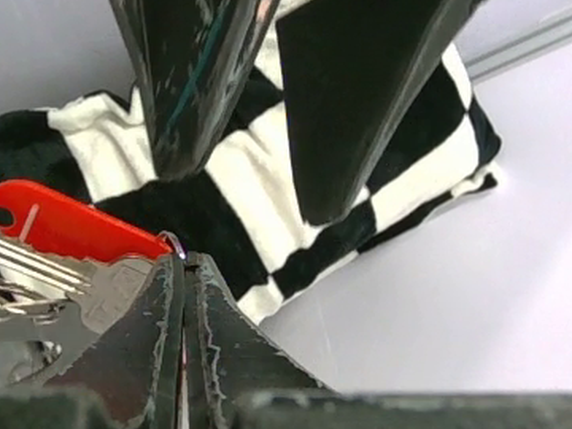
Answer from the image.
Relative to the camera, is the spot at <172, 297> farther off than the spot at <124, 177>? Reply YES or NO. NO
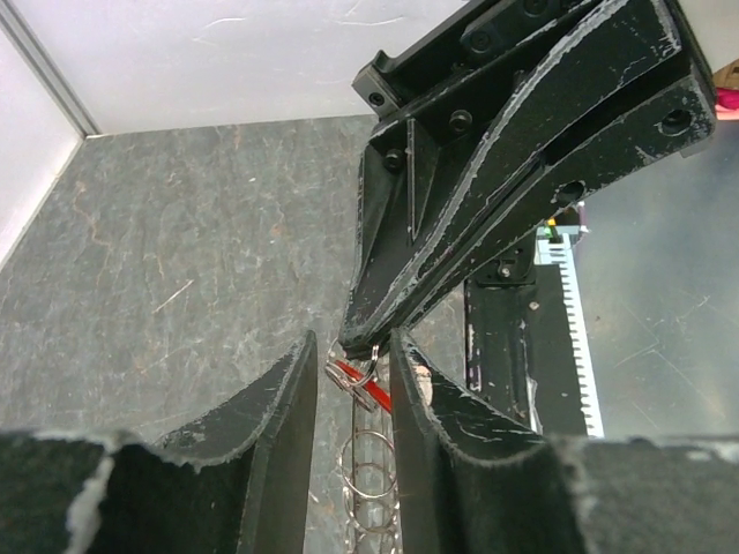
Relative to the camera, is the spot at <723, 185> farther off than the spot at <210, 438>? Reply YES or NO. YES
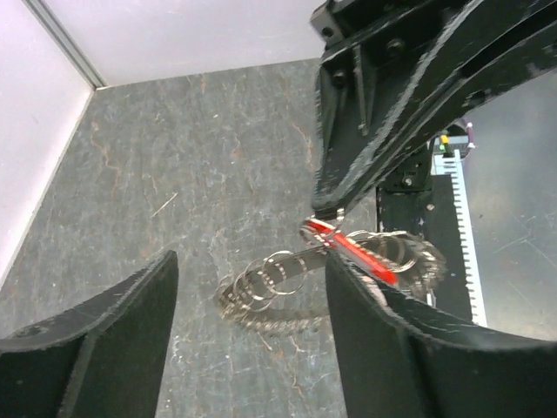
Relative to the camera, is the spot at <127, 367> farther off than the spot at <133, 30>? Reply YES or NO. NO
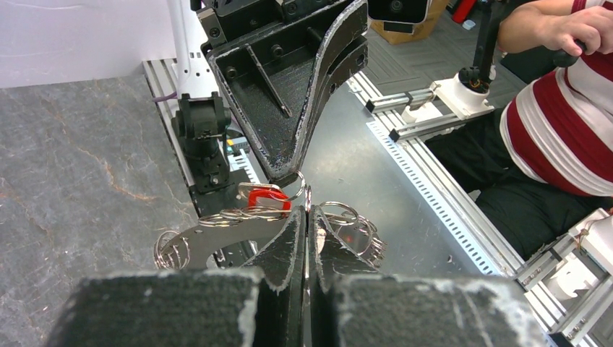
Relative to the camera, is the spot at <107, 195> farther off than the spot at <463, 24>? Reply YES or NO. NO
